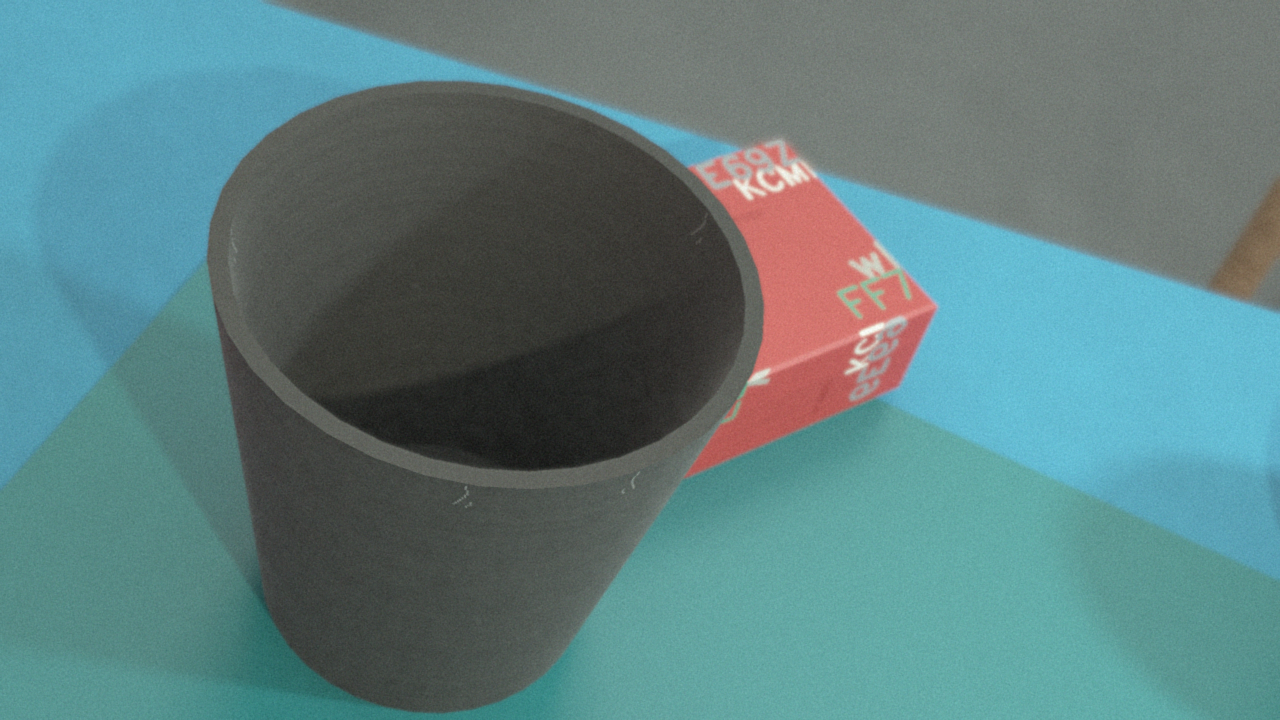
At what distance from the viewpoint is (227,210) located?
0.871ft

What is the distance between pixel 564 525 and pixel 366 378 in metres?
0.082

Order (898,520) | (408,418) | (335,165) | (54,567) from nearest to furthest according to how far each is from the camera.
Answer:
(335,165)
(54,567)
(408,418)
(898,520)

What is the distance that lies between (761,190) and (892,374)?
0.153 ft

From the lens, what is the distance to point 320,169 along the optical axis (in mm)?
288

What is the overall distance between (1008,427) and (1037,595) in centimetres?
4.3

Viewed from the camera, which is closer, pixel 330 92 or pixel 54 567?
pixel 54 567

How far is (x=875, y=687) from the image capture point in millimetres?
332

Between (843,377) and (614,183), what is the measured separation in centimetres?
8.4

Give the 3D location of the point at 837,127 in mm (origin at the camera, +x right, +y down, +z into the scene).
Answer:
(181, -214, 1676)

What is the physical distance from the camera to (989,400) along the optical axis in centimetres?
38.8

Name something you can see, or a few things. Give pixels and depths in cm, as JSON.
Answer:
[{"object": "cup", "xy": [472, 350], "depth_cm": 32.8}]

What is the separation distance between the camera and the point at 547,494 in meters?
0.246

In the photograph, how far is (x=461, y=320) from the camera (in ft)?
1.062

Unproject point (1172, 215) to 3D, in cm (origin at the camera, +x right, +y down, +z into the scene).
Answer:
(49.5, -13.4, 169.6)

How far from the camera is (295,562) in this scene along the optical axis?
281 millimetres

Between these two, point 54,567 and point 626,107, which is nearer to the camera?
point 54,567

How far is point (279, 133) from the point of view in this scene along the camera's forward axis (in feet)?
0.914
